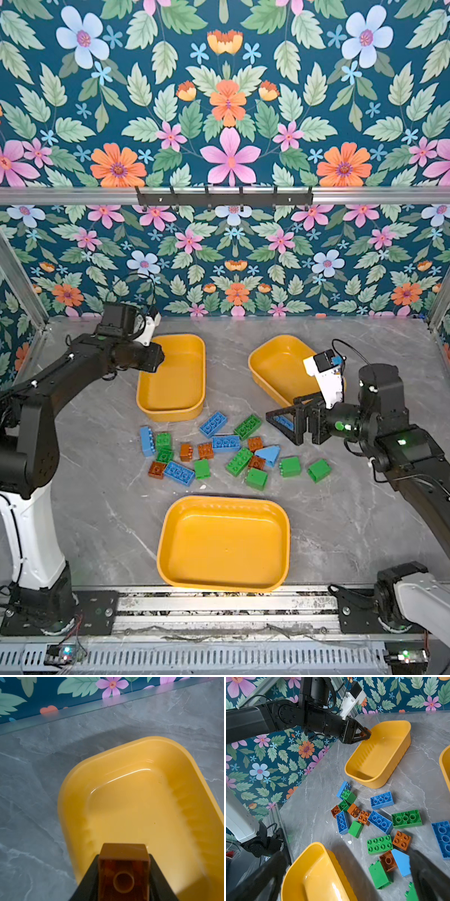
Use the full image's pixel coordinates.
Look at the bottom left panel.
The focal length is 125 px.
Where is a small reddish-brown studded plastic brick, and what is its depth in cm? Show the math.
Position in the image: (124, 872)
Edge pixels: (98, 872), (149, 872)
Size in pixels = 149 − 98 = 51 px
True size ≈ 2.8 cm
Distance from the camera = focal length × true size / size in pixels = 125 × 2.8 / 51 = 6.9 cm
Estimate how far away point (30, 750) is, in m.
0.213
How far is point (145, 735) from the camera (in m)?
0.231
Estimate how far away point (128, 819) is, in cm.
19.1
